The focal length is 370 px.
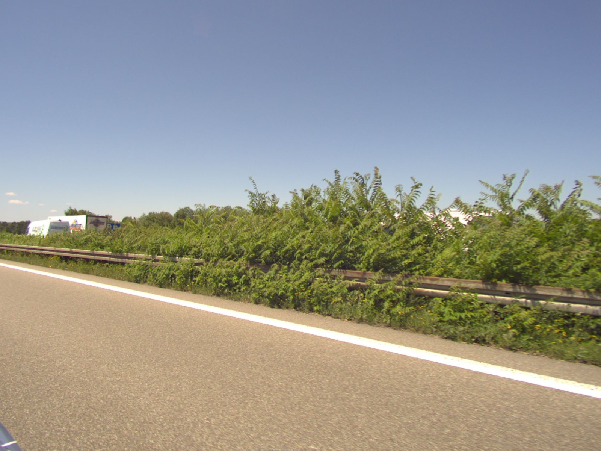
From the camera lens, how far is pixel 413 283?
5.92 m

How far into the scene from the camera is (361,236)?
723 centimetres

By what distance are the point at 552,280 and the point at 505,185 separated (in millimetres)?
2098

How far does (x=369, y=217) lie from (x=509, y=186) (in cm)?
265

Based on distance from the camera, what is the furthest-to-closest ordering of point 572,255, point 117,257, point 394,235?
point 117,257 > point 394,235 > point 572,255

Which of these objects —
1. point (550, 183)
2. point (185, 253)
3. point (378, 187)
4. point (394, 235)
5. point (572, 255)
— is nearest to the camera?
point (572, 255)

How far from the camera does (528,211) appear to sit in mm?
7140

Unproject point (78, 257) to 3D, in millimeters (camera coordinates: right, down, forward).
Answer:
(-8394, 1168, 13666)

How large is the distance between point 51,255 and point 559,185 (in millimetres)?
17701

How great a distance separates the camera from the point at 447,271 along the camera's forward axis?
18.9 feet

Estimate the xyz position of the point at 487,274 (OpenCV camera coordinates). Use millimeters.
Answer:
(2603, 667, 5432)

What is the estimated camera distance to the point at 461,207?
782 cm

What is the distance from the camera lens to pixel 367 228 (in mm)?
7129

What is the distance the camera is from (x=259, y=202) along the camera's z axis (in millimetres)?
11223

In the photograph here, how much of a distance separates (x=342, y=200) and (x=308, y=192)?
139cm

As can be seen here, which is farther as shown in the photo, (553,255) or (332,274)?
(332,274)

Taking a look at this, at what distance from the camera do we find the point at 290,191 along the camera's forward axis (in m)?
9.35

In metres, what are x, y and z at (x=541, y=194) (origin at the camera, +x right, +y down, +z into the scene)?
(3.93, -0.49, 6.42)

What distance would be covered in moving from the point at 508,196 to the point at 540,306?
8.35 feet

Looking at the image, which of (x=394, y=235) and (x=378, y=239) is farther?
(x=394, y=235)

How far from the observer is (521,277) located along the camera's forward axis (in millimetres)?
5183

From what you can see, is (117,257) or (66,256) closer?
(117,257)

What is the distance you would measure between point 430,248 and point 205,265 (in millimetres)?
5003
